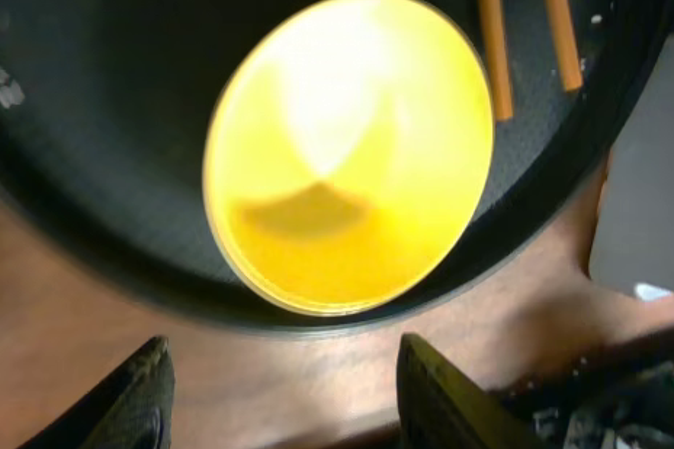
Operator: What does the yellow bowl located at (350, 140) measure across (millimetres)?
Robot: Around 122 mm across.
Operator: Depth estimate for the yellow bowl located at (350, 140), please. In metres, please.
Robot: Around 0.215 m.
